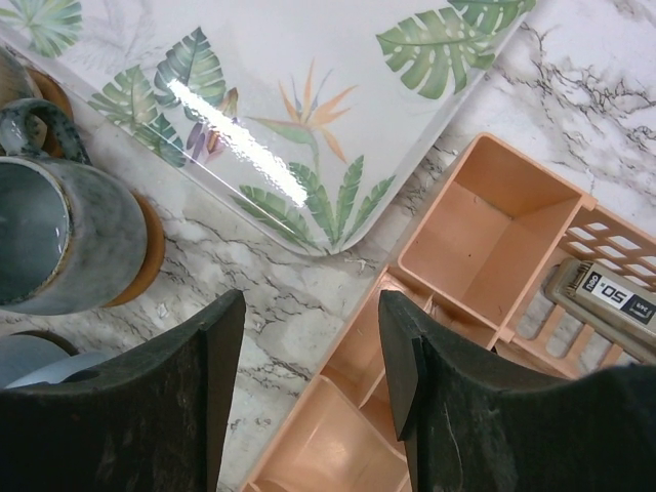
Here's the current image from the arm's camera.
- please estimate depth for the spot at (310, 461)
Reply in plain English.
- Around 26 cm.
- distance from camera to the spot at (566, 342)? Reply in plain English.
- Around 28 cm.
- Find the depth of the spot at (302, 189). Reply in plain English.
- 29 cm or so.
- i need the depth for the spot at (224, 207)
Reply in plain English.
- Roughly 30 cm from the viewpoint.
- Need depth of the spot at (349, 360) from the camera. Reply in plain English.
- It's roughly 28 cm from the lens.
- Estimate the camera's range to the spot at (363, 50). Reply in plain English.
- Somewhere near 30 cm.
